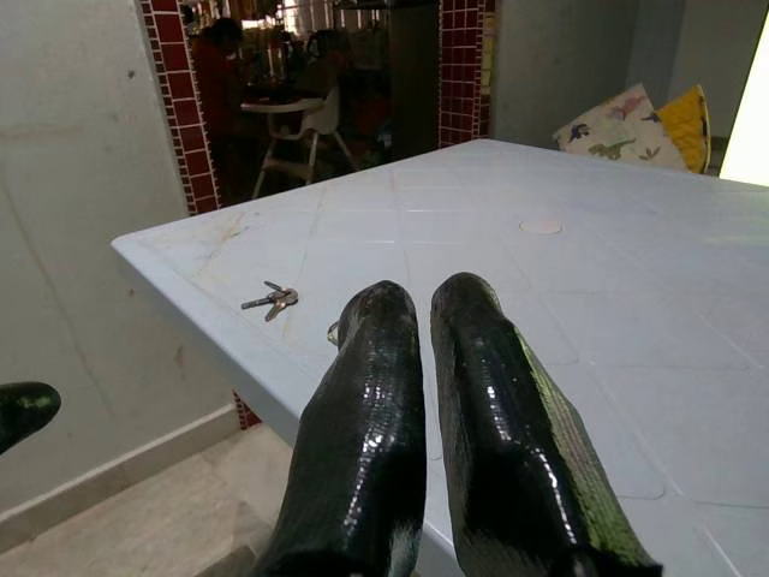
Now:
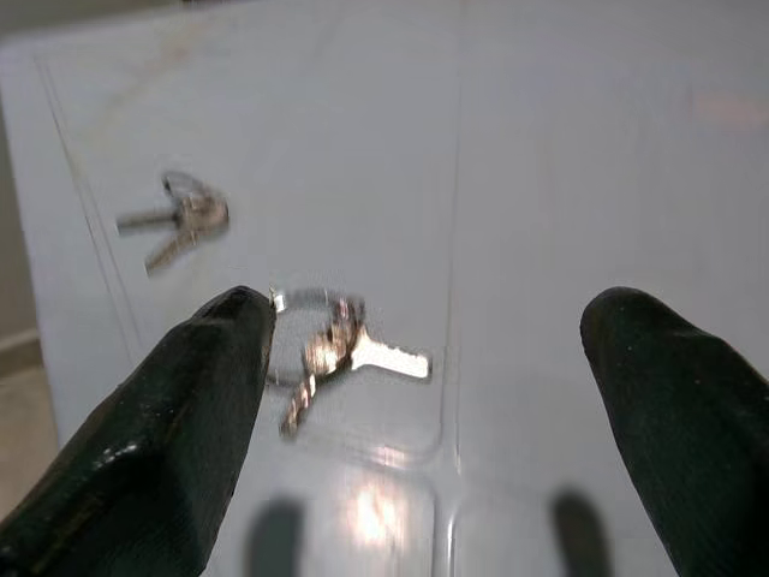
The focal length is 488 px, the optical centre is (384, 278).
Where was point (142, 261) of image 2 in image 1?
[261, 317]
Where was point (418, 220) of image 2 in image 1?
hidden
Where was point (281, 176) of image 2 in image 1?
[318, 278]
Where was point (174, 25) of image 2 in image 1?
[222, 221]
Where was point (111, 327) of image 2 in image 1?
[258, 340]
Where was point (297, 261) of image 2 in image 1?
[339, 307]
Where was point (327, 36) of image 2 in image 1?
[317, 217]
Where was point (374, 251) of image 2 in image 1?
hidden
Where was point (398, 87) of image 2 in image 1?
[366, 235]
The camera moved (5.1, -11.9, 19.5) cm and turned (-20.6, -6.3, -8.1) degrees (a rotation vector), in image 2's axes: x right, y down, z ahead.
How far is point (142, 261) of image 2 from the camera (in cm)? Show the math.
Match in image 1: (261, 317)
Lens distortion: small
With the camera's turn undone = (261, 317) rotated by (20.6, 6.3, 8.1) degrees = (322, 125)
Parallax in x = 322 - 142 = 180 px
Pixels from centre = 322 - 384 = -62 px
Depth = (focal length * move right - pixels from centre * move ahead) / parallax = (488 * 5.1 - (-62) * 19.5) / 180 = (2488.8 - (-1209)) / 180 = 3697.8 / 180 = 20.5 cm
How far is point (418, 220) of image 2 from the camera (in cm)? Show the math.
Match in image 1: hidden, so can't triangulate
Estimated depth ~ 22.0 cm
